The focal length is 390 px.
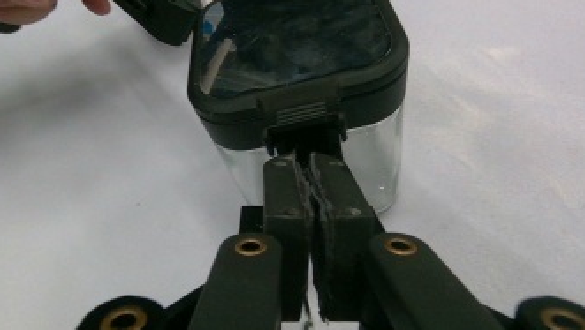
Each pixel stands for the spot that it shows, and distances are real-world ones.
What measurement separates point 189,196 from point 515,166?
0.163 metres

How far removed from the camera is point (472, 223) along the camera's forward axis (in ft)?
0.562

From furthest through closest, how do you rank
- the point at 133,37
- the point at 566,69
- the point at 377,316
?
the point at 133,37 > the point at 566,69 > the point at 377,316

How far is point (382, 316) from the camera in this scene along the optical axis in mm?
69

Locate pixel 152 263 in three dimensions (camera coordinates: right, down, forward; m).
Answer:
(-0.070, 0.050, 0.188)

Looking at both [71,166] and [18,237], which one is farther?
[71,166]

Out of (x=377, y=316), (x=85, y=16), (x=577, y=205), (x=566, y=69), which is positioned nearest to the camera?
(x=377, y=316)

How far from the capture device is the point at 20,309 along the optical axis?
186mm

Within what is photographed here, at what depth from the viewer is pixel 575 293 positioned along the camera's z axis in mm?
148

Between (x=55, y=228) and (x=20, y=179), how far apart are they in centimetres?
6.1

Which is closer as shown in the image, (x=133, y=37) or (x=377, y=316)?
(x=377, y=316)

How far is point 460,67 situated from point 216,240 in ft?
0.556

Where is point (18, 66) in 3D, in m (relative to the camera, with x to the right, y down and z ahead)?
(-0.252, -0.091, 0.338)

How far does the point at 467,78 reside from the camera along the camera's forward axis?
22.3 cm

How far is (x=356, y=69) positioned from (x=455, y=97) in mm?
134

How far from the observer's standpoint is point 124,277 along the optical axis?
0.186 metres

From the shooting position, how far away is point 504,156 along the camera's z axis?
18.8cm

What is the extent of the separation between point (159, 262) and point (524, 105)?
0.665 feet

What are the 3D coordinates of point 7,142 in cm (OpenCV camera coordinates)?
(-21.2, -1.7, 27.2)

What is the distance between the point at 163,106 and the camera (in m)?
0.261

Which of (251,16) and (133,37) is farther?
(133,37)

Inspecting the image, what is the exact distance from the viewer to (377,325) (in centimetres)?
7.1
